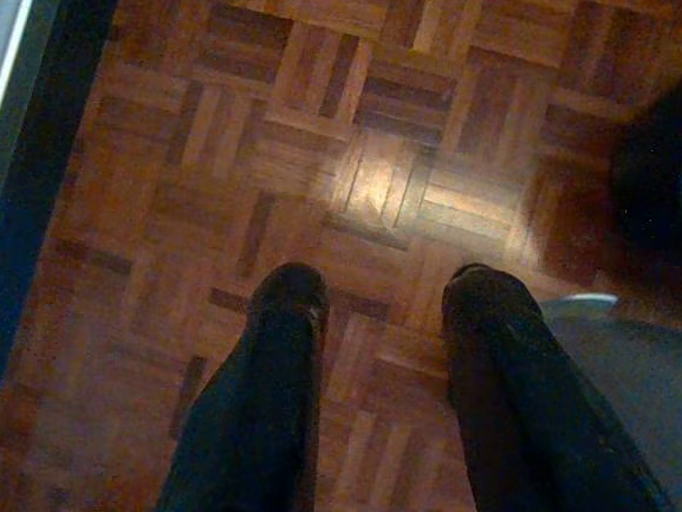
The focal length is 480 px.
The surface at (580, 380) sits 64 millimeters from the camera.
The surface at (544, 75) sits 630 millimeters from the camera.
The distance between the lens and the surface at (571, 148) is 623 millimeters.
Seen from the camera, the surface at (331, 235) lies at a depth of 655 millimeters.
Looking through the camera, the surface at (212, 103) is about 683 millimeters away.
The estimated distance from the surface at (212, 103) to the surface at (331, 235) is 254 millimeters.
